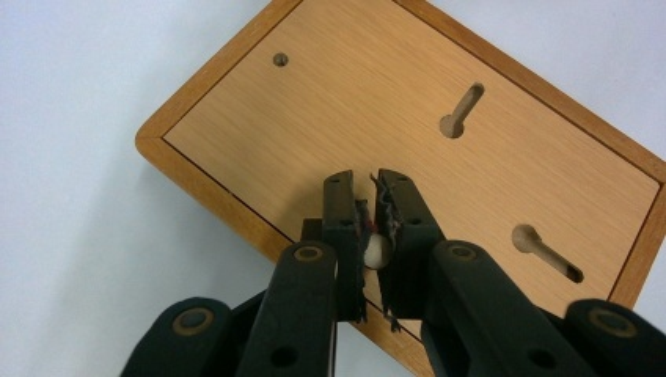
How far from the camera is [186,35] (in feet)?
0.545

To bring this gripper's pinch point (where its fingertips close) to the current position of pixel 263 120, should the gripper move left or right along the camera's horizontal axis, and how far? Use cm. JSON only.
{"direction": "left", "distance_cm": 4.0}

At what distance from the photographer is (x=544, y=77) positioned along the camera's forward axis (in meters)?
0.165

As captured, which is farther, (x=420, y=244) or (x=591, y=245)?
(x=591, y=245)

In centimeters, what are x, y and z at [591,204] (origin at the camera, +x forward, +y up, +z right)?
(14.6, -0.7, 11.3)

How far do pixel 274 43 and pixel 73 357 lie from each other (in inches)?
7.20

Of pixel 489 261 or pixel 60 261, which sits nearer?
pixel 489 261

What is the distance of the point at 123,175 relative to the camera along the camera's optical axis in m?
0.167

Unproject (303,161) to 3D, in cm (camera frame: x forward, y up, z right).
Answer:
(13.5, 1.1, -1.1)

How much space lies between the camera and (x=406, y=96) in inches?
5.74

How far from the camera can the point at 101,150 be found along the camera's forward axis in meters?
0.167

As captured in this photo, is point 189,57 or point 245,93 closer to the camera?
point 245,93

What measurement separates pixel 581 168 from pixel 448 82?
71 mm

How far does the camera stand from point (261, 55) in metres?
0.153

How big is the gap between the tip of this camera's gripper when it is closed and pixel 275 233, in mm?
35

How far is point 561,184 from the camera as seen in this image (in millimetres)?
145

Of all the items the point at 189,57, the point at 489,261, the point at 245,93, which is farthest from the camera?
the point at 189,57

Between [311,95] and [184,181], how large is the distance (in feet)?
0.209

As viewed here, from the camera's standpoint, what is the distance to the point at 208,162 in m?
0.136

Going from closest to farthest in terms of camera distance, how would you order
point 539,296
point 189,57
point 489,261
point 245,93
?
point 489,261 → point 539,296 → point 245,93 → point 189,57

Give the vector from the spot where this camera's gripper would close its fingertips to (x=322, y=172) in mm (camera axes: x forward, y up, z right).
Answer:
(21, 13, -14)

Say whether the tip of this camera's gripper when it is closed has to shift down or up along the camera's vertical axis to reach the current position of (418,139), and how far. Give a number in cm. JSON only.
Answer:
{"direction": "up", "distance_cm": 2.7}

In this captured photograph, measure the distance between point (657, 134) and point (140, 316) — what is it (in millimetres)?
269

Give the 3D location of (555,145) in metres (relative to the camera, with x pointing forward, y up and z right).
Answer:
(0.151, 0.019, 0.100)

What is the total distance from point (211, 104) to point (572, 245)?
15.6 cm

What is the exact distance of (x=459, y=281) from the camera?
6.2 centimetres

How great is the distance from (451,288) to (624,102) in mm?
169
